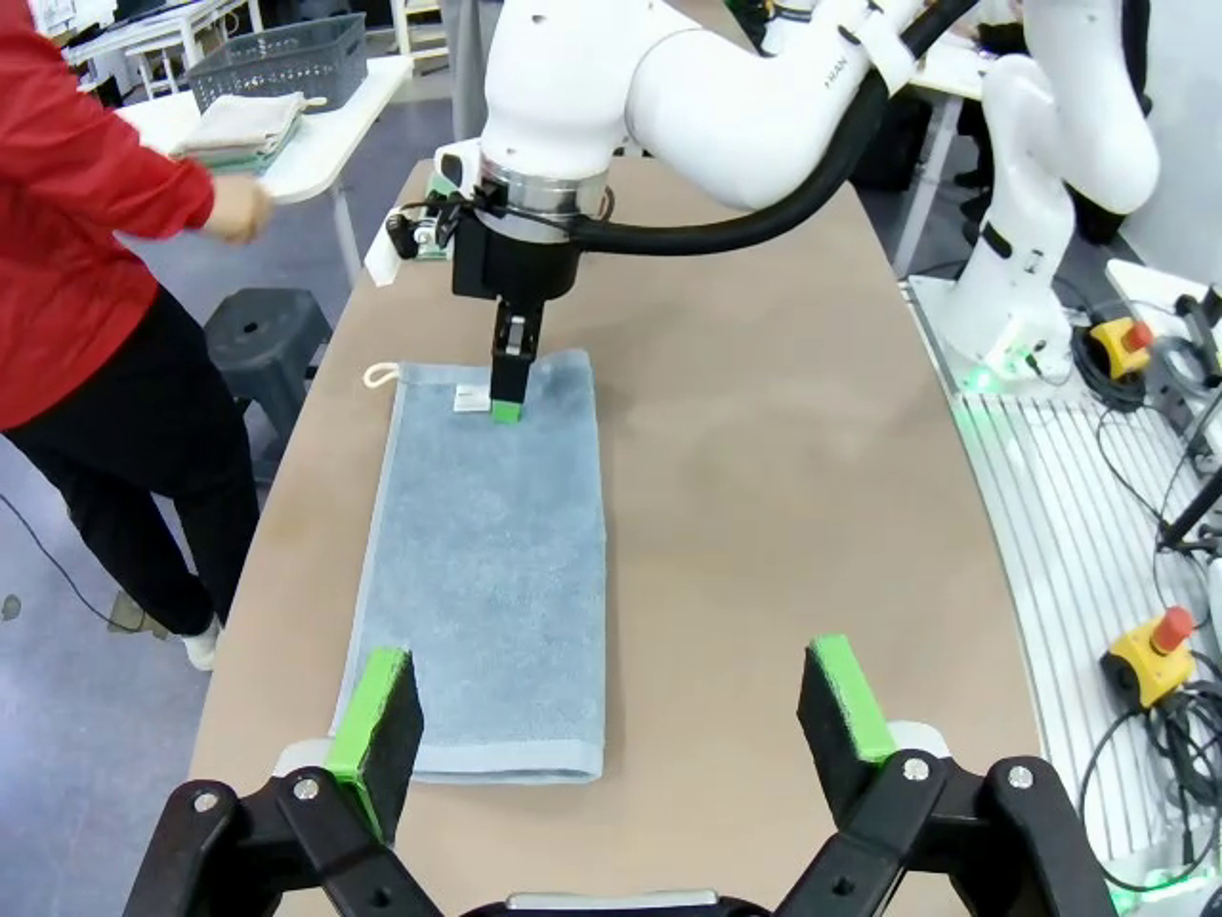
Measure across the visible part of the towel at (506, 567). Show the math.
Physical size ≈ 17.6 cm
Opposite edges: (365, 567), (604, 567)
Size in the image = 604 − 365 = 239 px
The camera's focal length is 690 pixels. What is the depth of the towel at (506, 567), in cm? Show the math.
Distance = focal length × physical size / size in the image = 690 × 17.6 / 239 = 50.8 cm
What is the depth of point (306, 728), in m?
0.409
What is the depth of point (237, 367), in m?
1.261
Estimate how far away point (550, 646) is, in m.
0.456
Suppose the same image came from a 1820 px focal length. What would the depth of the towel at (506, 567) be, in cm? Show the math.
Distance = focal length × physical size / size in the image = 1820 × 17.6 / 239 = 134.0 cm
